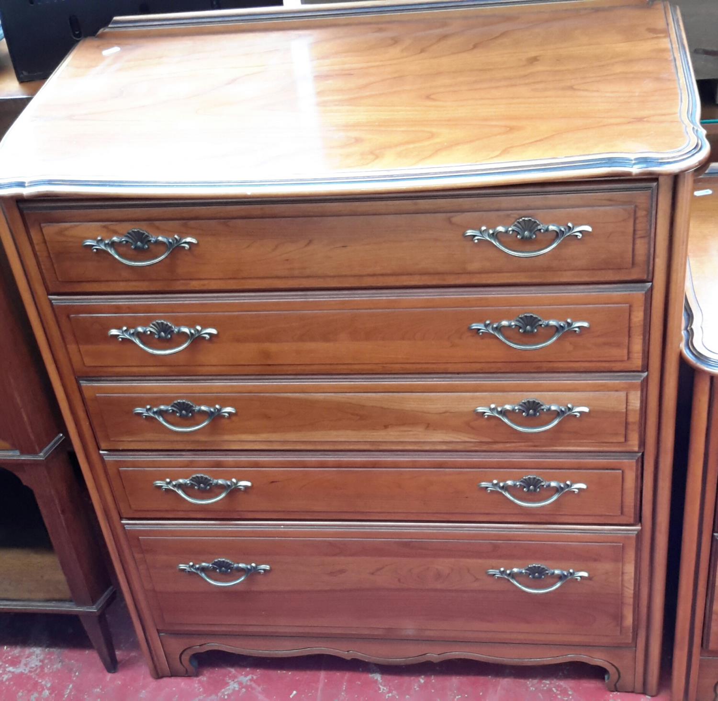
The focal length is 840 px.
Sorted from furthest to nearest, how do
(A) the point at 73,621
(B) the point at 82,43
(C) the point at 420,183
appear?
(A) the point at 73,621, (B) the point at 82,43, (C) the point at 420,183

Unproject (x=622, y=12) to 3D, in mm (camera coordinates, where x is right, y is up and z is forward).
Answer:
(408, 523, 1301)

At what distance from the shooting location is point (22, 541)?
1.64 metres

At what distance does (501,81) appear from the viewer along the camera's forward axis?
3.87 ft

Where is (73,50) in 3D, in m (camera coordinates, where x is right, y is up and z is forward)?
(-0.47, 0.49, 1.38)

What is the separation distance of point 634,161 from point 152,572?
1.00m

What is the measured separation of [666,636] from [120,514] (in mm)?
978

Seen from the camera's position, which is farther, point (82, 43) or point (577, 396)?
point (82, 43)

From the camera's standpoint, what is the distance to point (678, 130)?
3.29 ft

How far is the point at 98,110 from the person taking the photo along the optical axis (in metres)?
1.22

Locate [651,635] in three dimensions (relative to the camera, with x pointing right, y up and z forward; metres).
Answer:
(0.47, -0.46, 1.35)

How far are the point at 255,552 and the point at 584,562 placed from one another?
521 mm

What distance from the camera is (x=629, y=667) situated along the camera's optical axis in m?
1.41

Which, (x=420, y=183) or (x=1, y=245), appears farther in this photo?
(x=1, y=245)

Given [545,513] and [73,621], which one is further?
[73,621]

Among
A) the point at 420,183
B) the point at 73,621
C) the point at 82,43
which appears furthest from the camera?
the point at 73,621

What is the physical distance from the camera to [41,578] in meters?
1.56

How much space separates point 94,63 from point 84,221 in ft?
1.26

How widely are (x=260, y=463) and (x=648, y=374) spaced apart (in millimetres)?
578

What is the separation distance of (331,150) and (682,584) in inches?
32.7

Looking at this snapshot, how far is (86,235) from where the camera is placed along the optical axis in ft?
3.63

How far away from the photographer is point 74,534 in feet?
4.79

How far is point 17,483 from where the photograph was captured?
1781 millimetres
